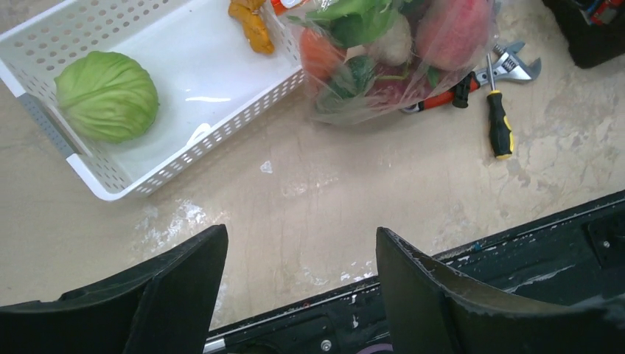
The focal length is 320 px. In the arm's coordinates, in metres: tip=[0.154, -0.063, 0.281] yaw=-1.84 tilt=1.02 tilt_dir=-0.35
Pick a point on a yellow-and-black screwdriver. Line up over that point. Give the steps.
Yellow-and-black screwdriver: pixel (500, 132)
Going straight down, the gripper lands at: (281, 234)
Error right in the image ≈ 0.313 m
Error up in the image ≈ 0.149 m
Image right, in the arm's axes = (cos(yaw), sin(yaw)) = (cos(-1.84), sin(-1.84)) = (-0.266, -0.964)
Image up, in the arm's axes = (-sin(yaw), cos(yaw)) = (0.964, -0.266)
Move = error right * image right + error up * image up = 0.313 * (-0.266, -0.964) + 0.149 * (0.964, -0.266) = (0.060, -0.341) m
Target = tip + move = (0.154, -0.063) + (0.060, -0.341) = (0.214, -0.404) m
Length of the move = sqrt(0.060^2 + (-0.341)^2) = 0.346 m
Lined up already (within 0.02 m)? 0.346 >= 0.02, so no
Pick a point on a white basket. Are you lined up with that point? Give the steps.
White basket: pixel (220, 82)
Going straight down, the gripper lands at: (281, 234)
Error right in the image ≈ -0.089 m
Error up in the image ≈ 0.203 m
Image right, in the arm's axes = (cos(yaw), sin(yaw)) = (cos(-1.84), sin(-1.84)) = (-0.266, -0.964)
Image up, in the arm's axes = (-sin(yaw), cos(yaw)) = (0.964, -0.266)
Move = error right * image right + error up * image up = -0.089 * (-0.266, -0.964) + 0.203 * (0.964, -0.266) = (0.219, 0.032) m
Target = tip + move = (0.154, -0.063) + (0.219, 0.032) = (0.373, -0.031) m
Length of the move = sqrt(0.219^2 + 0.032^2) = 0.221 m
Lined up (within 0.02 m)? 0.221 >= 0.02, so no
